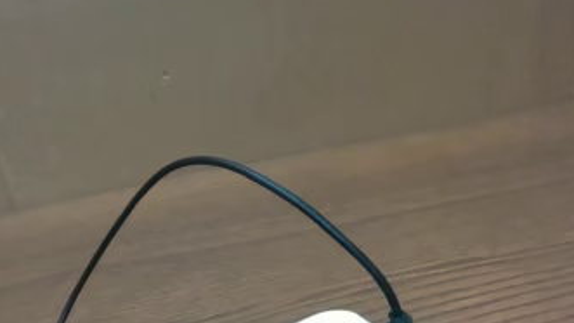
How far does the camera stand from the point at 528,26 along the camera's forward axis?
649 millimetres

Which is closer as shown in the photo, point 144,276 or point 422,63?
point 144,276

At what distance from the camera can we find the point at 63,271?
1.556 feet

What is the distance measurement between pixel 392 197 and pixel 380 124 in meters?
0.150

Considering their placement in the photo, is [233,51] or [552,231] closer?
[552,231]

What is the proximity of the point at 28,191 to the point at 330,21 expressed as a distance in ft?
1.237

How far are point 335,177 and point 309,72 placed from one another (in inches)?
4.85

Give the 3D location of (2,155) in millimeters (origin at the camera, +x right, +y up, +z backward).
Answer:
(-307, 7, -585)

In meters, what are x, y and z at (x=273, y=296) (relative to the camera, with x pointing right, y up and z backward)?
(-0.011, -0.099, -0.411)

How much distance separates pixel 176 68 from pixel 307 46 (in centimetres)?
14.1

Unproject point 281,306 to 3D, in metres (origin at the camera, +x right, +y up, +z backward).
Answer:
(-0.004, -0.104, -0.399)

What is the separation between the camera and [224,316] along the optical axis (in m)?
0.393

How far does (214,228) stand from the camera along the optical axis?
51.1cm

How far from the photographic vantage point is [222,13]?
580 millimetres

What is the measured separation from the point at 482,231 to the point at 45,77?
0.442 m

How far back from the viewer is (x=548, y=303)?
0.372 m

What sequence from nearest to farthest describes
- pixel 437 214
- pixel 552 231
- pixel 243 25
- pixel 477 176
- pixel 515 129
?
pixel 552 231
pixel 437 214
pixel 477 176
pixel 243 25
pixel 515 129

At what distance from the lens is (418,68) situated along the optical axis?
2.105ft

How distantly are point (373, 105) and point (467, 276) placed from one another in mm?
283

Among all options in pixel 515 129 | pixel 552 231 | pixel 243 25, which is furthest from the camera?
pixel 515 129

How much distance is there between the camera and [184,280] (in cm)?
44.0

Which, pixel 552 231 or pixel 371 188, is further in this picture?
pixel 371 188

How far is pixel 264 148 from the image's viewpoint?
0.640 m
